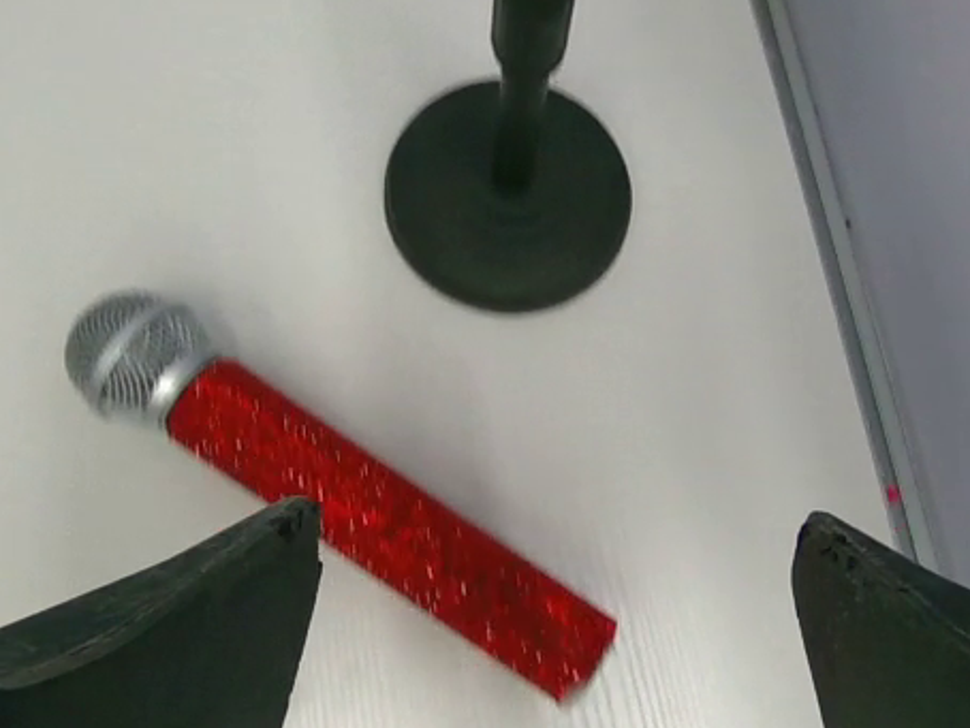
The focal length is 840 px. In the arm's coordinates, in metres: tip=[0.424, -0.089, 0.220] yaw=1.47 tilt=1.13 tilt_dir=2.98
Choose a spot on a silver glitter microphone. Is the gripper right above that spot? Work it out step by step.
Silver glitter microphone: at (139, 344)
Going straight down, the gripper lands at: (507, 585)
Gap right in the picture ≈ -0.133 m
Gap up in the picture ≈ 0.081 m
Picture right, in the arm's axes = (cos(yaw), sin(yaw)) = (cos(1.47), sin(1.47)) = (0.101, 0.995)
Picture up, in the arm's axes = (-sin(yaw), cos(yaw)) = (-0.995, 0.101)
Move = gap right · picture right + gap up · picture up = -0.133 · (0.101, 0.995) + 0.081 · (-0.995, 0.101) = (-0.094, -0.124) m
New position = tip + move = (0.424, -0.089) + (-0.094, -0.124) = (0.330, -0.213) m
Length of the move = √((-0.094)² + (-0.124)²) = 0.156 m
Lined up (within 0.02 m)? 0.156 ≥ 0.02, so no
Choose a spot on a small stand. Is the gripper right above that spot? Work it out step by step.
Small stand: at (509, 180)
Going straight down, the gripper lands at: (507, 585)
Gap right in the picture ≈ -0.002 m
Gap up in the picture ≈ 0.169 m
Picture right, in the arm's axes = (cos(yaw), sin(yaw)) = (cos(1.47), sin(1.47)) = (0.101, 0.995)
Picture up, in the arm's axes = (-sin(yaw), cos(yaw)) = (-0.995, 0.101)
Move = gap right · picture right + gap up · picture up = -0.002 · (0.101, 0.995) + 0.169 · (-0.995, 0.101) = (-0.168, 0.015) m
New position = tip + move = (0.424, -0.089) + (-0.168, 0.015) = (0.256, -0.074) m
Length of the move = √((-0.168)² + 0.015²) = 0.169 m
Lined up (within 0.02 m)? 0.169 ≥ 0.02, so no
